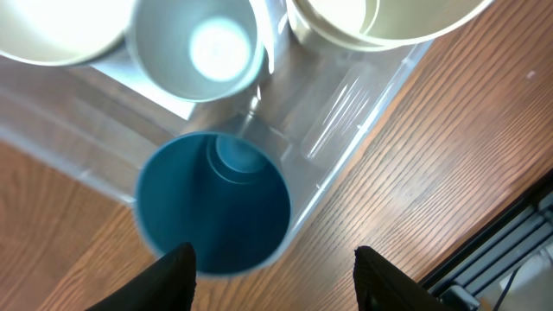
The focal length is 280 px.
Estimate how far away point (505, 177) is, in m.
0.342
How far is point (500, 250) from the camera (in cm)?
34.6
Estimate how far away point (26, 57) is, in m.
0.213
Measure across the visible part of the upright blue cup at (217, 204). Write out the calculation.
True size ≈ 9.0 cm
Edge pixels: (143, 169), (284, 235)
Size in the image = √((284 − 143)² + (235 − 169)²) = 156 px
